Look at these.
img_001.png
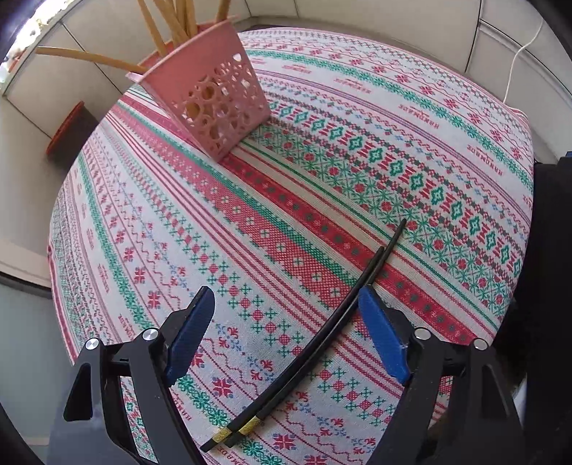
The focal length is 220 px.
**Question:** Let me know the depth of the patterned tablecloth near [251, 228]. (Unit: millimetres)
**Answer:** 153

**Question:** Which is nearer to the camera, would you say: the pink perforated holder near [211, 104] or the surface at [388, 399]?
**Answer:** surface at [388, 399]

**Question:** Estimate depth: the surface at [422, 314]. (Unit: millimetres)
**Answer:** 110

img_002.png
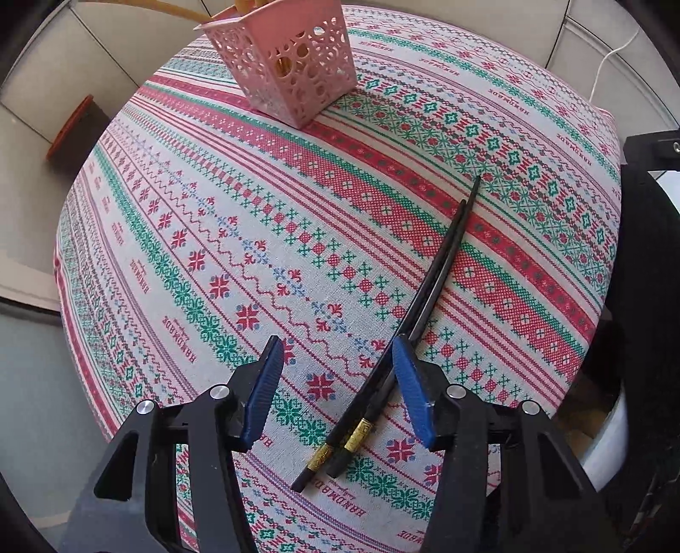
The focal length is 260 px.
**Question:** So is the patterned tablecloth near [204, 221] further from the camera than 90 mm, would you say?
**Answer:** yes

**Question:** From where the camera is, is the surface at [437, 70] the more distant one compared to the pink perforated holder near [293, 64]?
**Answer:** yes

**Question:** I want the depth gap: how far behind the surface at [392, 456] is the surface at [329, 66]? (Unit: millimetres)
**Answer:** 37

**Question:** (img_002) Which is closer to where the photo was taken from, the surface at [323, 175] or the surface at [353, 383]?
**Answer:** surface at [353, 383]

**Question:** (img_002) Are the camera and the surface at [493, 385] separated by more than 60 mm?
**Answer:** yes

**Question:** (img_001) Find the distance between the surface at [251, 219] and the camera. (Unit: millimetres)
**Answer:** 155

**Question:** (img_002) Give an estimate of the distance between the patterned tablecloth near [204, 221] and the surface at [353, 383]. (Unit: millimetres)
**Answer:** 154

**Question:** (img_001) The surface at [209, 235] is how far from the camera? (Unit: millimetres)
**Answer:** 159

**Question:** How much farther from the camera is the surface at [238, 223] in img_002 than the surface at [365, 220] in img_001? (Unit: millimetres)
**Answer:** 34

